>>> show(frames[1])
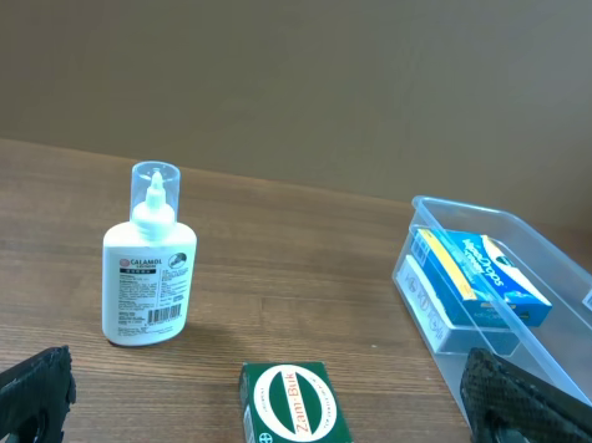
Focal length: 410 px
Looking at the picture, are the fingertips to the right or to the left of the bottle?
right
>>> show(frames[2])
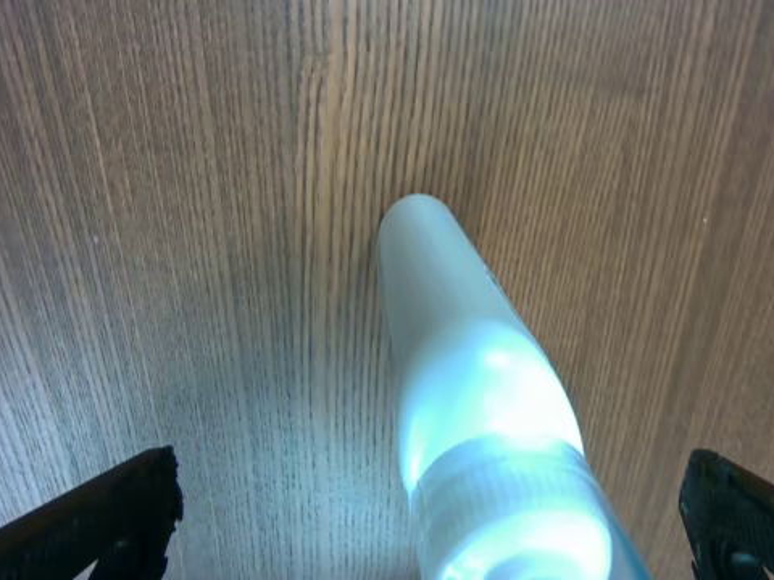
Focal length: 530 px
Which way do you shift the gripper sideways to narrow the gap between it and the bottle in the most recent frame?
right
